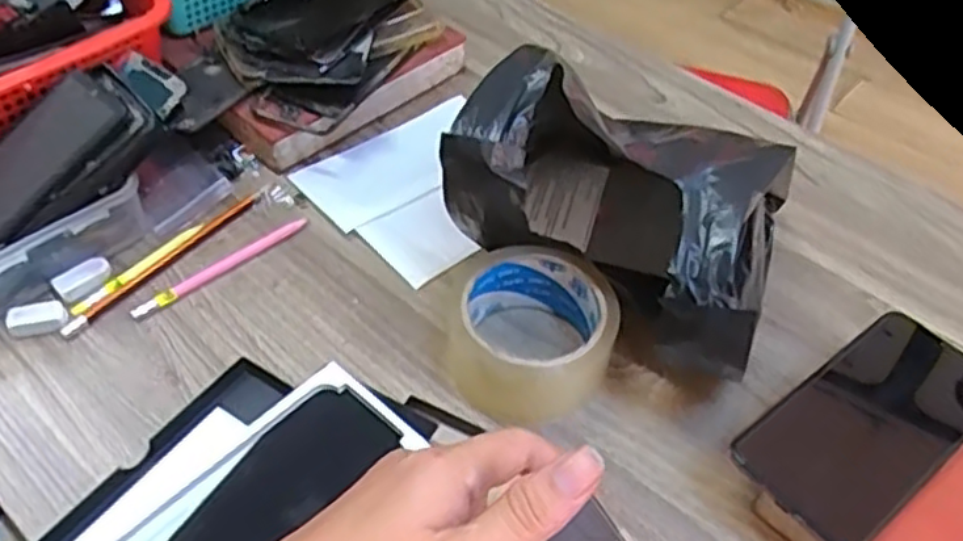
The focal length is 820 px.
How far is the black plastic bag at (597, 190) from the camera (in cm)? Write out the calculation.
Opposite edges: (439, 139), (768, 270)
True span across the view ≈ 21.5 cm
Span in the image = √((768 − 439)² + (270 − 139)²) = 354 px
Distance = focal length × true span ÷ span in the image = 820 × 21.5 ÷ 354 = 49.8 cm
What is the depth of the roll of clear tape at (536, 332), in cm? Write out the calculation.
Opposite edges: (532, 245), (532, 425)
True span across the view ≈ 10.6 cm
Span in the image = 425 − 245 = 180 px
Distance = focal length × true span ÷ span in the image = 820 × 10.6 ÷ 180 = 48.3 cm
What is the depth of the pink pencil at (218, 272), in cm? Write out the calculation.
Opposite edges: (131, 317), (307, 220)
True span across the view ≈ 13.2 cm
Span in the image = √((307 − 131)² + (317 − 220)²) = 201 px
Distance = focal length × true span ÷ span in the image = 820 × 13.2 ÷ 201 = 53.9 cm
